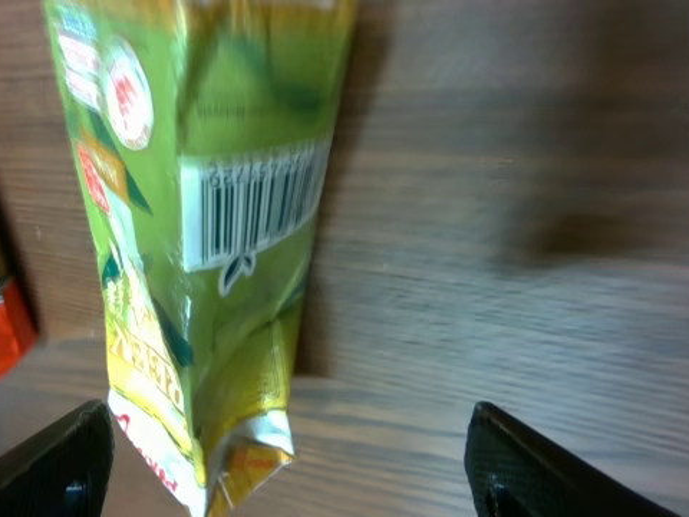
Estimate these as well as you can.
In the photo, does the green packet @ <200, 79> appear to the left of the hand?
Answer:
yes
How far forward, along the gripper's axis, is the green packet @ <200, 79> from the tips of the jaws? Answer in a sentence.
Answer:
Along the tool axis, the green packet @ <200, 79> sits beyond the tool tip by 8 millimetres.
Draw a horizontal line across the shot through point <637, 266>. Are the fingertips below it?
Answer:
Yes.
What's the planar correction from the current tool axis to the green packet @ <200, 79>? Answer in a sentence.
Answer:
The sideways and vertical offset from the gripper's axis to the green packet @ <200, 79> is 14 millimetres to the left and 66 millimetres up.
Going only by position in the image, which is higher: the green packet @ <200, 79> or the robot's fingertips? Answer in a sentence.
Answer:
In the image, the green packet @ <200, 79> appears higher than the robot's fingertips.
